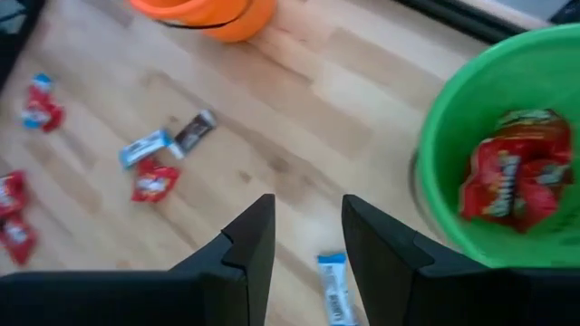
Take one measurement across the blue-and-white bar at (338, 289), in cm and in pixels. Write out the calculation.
Actual span ≈ 2.8 cm
Endpoints: (323, 292), (347, 288)
Span in pixels = √((347 − 323)² + (292 − 288)²) = 24 px
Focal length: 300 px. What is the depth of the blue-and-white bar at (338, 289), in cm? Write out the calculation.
Depth = focal length × actual span / span in pixels = 300 × 2.8 / 24 = 35.0 cm
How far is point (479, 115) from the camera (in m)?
0.273
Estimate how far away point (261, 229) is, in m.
0.077
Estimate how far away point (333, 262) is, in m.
0.334
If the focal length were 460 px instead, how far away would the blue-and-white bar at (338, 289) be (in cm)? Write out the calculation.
Depth = focal length × actual span / span in pixels = 460 × 2.8 / 24 = 53.7 cm
